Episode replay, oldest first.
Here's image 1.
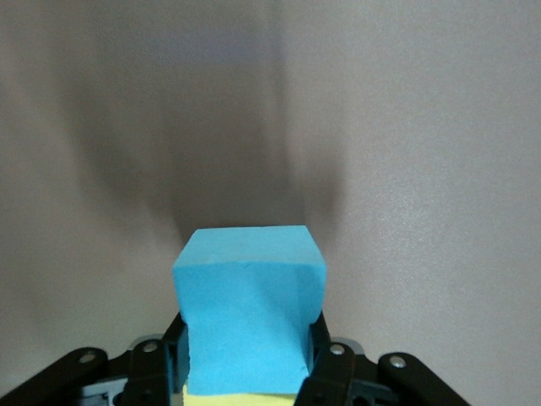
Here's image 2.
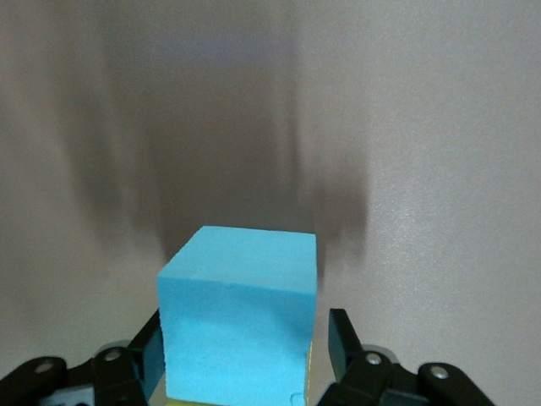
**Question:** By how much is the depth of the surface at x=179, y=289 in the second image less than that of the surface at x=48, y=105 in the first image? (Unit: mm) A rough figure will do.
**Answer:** 56 millimeters.

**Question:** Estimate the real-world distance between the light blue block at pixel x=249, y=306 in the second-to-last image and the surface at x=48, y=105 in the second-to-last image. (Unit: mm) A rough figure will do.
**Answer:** 157 millimeters.

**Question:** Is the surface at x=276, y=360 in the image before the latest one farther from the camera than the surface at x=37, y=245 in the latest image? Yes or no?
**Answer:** No.

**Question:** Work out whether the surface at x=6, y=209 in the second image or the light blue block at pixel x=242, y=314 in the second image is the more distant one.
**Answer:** The surface at x=6, y=209 in the second image.

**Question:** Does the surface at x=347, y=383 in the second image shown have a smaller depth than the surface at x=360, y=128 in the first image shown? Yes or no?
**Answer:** Yes.

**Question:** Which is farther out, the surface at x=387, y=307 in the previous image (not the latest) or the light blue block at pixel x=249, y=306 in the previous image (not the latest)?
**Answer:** The surface at x=387, y=307 in the previous image (not the latest).

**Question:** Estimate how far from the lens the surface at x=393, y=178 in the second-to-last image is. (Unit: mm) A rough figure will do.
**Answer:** 168 millimeters.

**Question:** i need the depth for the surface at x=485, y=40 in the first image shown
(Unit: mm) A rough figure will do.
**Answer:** 144 millimeters.

